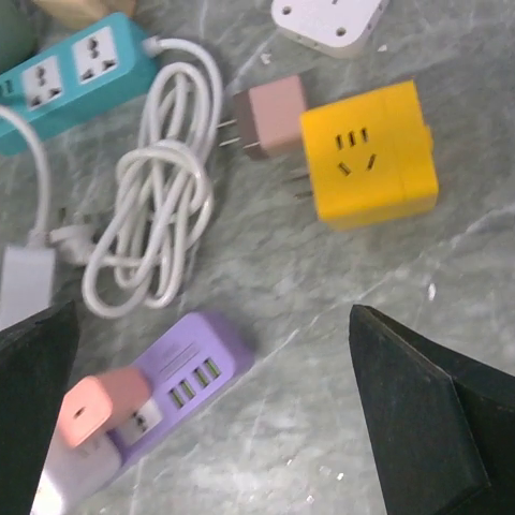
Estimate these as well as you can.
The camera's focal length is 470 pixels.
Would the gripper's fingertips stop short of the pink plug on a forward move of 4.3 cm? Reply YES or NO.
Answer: NO.
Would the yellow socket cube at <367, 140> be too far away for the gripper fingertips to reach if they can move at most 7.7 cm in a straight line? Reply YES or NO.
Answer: YES.
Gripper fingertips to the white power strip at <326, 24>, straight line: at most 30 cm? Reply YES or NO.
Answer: YES.
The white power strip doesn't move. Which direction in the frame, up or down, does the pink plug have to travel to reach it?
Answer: Up.
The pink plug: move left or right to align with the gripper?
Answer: Right.
